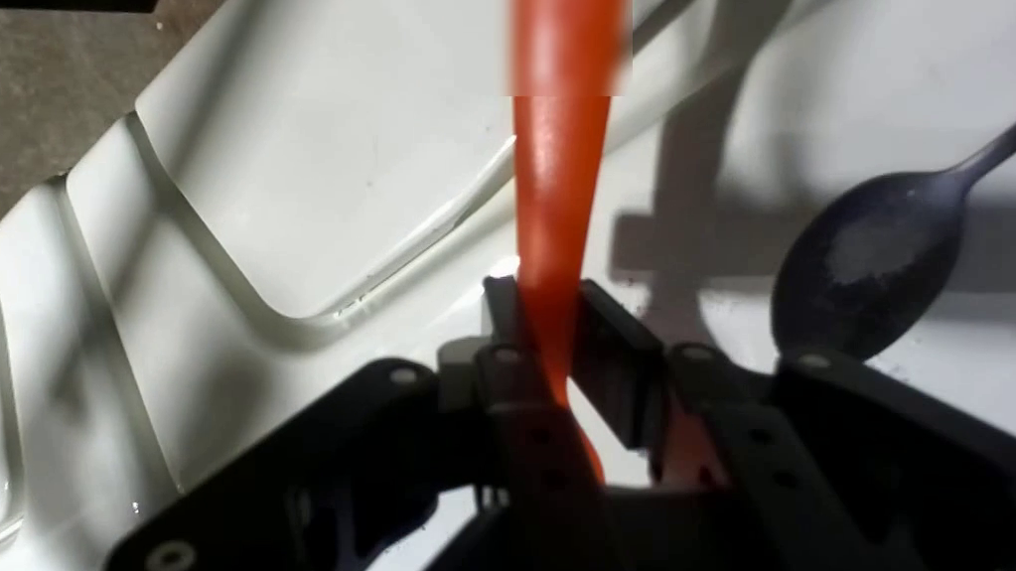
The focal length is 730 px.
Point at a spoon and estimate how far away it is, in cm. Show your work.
Pixel: (866, 268)
Edges: (862, 183), (956, 258)
Size in pixels = sqrt((956 - 862)^2 + (258 - 183)^2) = 120 px
True size ≈ 3.2 cm
Distance from the camera = focal length * true size / size in pixels = 730 * 3.2 / 120 = 19.5 cm
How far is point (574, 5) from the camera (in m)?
0.120
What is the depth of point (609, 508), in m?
0.085
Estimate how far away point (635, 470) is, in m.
0.130
